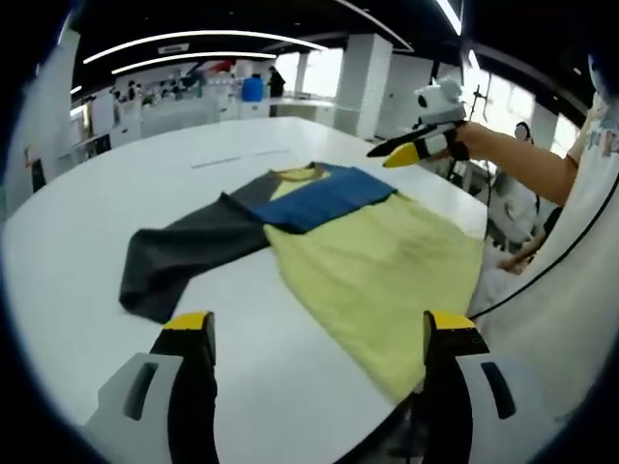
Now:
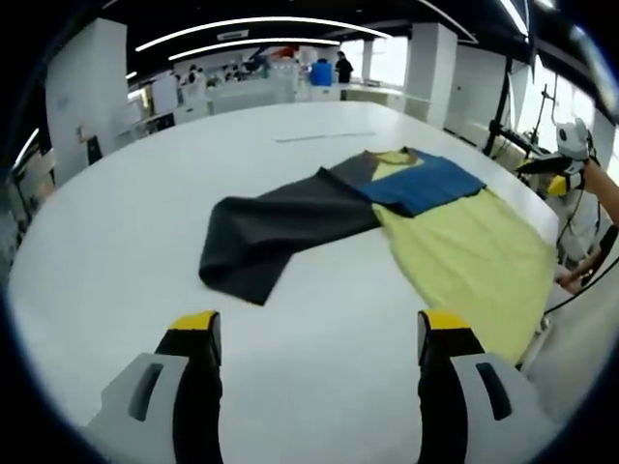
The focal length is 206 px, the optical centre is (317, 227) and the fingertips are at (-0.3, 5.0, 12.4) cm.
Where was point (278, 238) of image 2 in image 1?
[177, 265]
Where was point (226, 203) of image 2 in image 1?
[140, 235]
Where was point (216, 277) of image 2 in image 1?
[132, 303]
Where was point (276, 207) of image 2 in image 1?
[178, 236]
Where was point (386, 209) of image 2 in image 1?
[276, 228]
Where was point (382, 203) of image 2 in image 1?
[272, 223]
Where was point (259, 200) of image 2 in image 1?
[166, 230]
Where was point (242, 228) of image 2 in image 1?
[151, 257]
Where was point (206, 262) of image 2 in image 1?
[124, 290]
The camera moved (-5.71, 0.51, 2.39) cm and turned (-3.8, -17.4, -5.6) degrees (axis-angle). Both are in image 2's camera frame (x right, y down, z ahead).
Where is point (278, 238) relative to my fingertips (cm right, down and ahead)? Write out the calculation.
In image 1: (177, 265)
Lens distortion: too large to triangulate
Depth by eye ≈ 20.7 cm
Right of the camera = (x - centre x) × depth / focal length = (278 - 317) × 20.7 / 206 = -3.9 cm
Down from the camera = (y - centre y) × depth / focal length = (238 - 227) × 20.7 / 206 = 1.1 cm
Offset = (right, down, depth) - fingertips = (-3.9, 1.1, 20.7) - (-0.3, 5.0, 12.4) = (-3.6, -3.9, 8.3) cm
Between the fingers? no
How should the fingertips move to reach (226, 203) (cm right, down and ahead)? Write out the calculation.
In image 1: (140, 235)
Lens distortion: too large to triangulate
Depth by eye ≈ 25.0 cm
Right of the camera ≈ -11.9 cm
Down from the camera ≈ -3.2 cm
Offset = (right, down, depth) - fingertips = (-11.9, -3.2, 25.0) - (-0.3, 5.0, 12.4) = (-11.6, -8.2, 12.6) cm
Between the fingers? no
